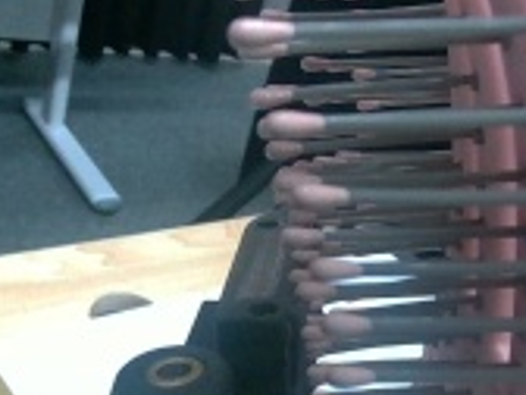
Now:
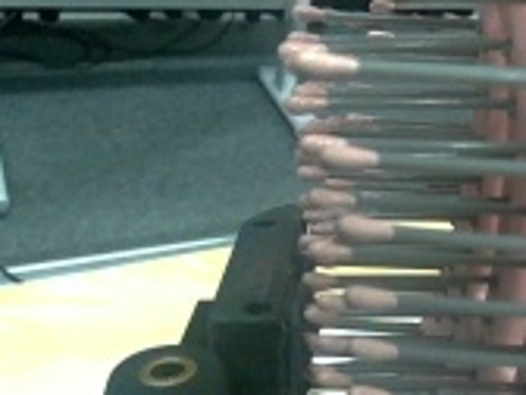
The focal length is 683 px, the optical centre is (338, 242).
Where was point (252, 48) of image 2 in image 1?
[18, 79]
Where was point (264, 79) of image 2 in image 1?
[30, 111]
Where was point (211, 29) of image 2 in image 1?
out of view
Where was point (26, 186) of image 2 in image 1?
out of view
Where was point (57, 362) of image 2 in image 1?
out of view
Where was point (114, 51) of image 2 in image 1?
out of view
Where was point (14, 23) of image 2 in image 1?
out of view
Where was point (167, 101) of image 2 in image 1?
out of view
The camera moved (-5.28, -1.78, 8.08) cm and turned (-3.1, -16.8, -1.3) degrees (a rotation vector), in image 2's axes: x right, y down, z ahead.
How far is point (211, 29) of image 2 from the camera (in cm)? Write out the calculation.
In image 1: out of view, so can't triangulate
Estimated depth ≈ 207.2 cm
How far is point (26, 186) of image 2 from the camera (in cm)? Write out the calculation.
In image 1: out of view, so can't triangulate
Estimated depth ≈ 136.7 cm
